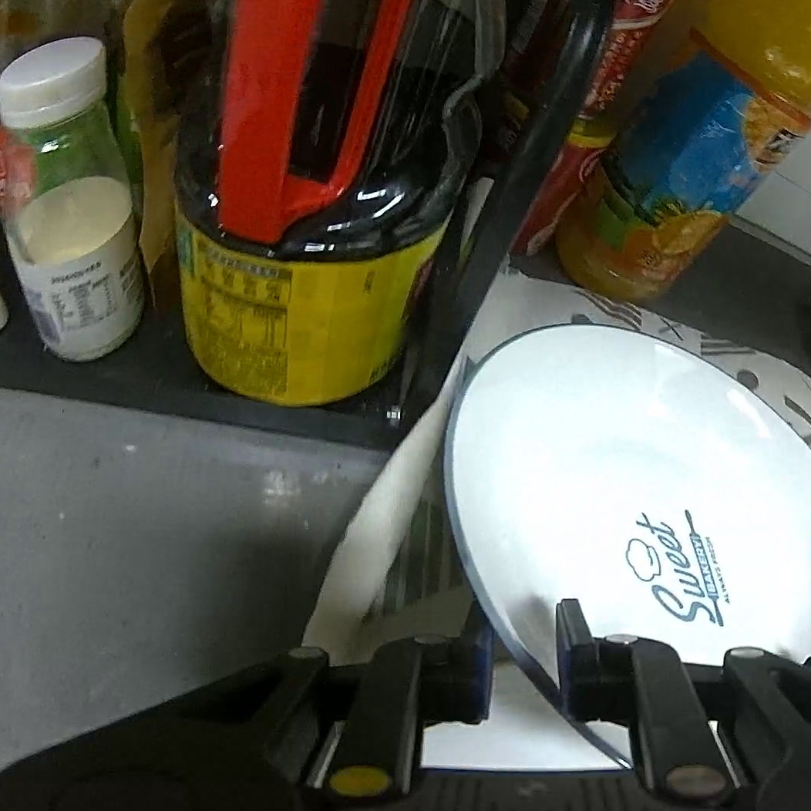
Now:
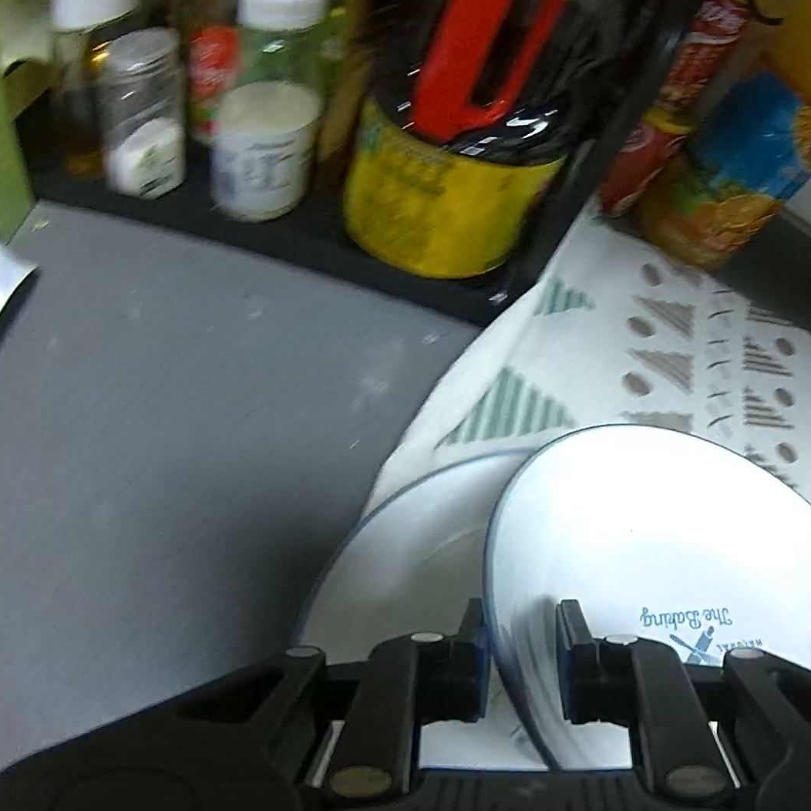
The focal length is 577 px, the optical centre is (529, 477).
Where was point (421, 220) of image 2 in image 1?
[268, 346]
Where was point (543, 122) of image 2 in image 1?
[404, 187]
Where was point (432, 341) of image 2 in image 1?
[326, 479]
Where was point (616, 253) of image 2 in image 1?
[538, 305]
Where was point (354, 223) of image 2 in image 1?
[197, 351]
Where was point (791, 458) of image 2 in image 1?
hidden
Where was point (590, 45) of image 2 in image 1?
[457, 60]
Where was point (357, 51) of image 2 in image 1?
[162, 121]
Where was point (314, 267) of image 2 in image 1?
[166, 409]
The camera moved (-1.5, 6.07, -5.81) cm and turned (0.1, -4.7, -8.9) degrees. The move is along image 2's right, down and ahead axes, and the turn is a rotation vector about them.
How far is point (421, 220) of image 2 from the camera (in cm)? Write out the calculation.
In image 1: (268, 346)
Lens distortion: too large to triangulate
Depth ≈ 23.7 cm
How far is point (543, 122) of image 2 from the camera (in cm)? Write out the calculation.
In image 1: (404, 187)
Lens distortion: too large to triangulate
Depth ≈ 20.8 cm
